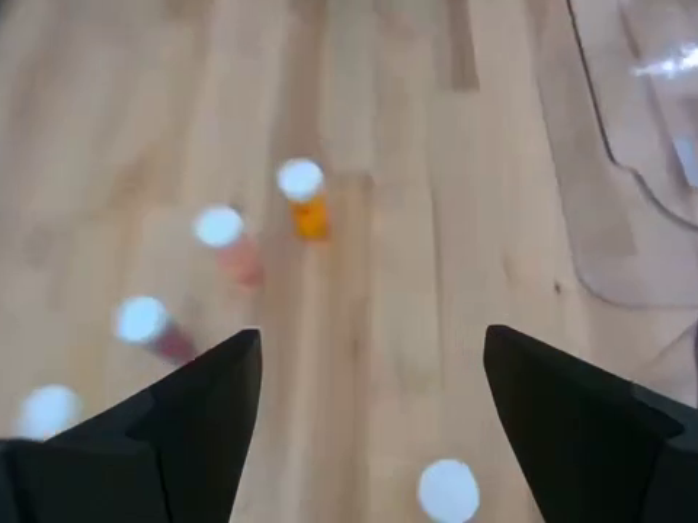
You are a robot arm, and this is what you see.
Q: If I'm looking through this camera, how far away is the spot at (615, 423)?
A: That's 6.4 centimeters.
Q: Of the spot at (508, 416) and the spot at (336, 144), which has the smaller depth?
A: I'd say the spot at (508, 416).
Q: Is the camera closer to the spot at (359, 270) than to the spot at (197, 82)? Answer yes or no.
A: yes
Q: What's the 3D distance the spot at (359, 270) to the spot at (643, 419)?
A: Around 25.9 centimeters, point to point.
Q: What distance separates the spot at (643, 419) from the camera?
A: Its depth is about 6.3 centimeters.
Q: Say the depth of the spot at (579, 211).
A: It's 33.3 centimeters away.
